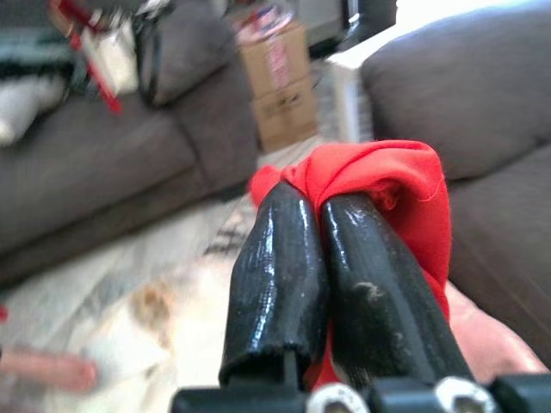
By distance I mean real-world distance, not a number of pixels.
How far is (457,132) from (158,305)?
32.93 inches

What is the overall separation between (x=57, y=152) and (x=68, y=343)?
51.1 cm

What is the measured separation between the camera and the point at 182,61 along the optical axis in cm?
82.9

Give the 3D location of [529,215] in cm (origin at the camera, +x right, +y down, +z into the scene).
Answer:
(32.2, 2.2, 43.7)

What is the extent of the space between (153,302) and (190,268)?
135mm

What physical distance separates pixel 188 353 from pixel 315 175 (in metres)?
0.880

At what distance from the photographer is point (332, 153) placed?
3.16 inches

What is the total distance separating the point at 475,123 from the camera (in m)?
0.466

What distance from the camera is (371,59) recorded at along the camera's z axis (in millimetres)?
573

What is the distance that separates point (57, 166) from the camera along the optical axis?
0.864 m

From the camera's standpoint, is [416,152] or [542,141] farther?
[542,141]

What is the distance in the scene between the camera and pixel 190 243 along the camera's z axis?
3.533ft

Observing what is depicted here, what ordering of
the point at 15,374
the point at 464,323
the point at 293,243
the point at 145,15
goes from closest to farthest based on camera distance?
the point at 293,243, the point at 464,323, the point at 15,374, the point at 145,15

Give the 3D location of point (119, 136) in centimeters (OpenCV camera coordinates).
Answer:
(-39.4, -15.7, 87.8)

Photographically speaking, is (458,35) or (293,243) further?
(458,35)

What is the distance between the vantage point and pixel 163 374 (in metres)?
0.819

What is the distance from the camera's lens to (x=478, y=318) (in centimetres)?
47.0

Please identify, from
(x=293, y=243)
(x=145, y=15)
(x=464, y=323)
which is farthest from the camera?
(x=145, y=15)

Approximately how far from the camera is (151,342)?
88.1 centimetres

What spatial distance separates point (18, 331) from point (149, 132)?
697mm

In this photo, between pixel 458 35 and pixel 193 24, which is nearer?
pixel 458 35

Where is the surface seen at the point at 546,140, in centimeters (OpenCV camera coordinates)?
(38.4, -8.1, 49.1)

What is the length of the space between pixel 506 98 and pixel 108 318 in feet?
3.363
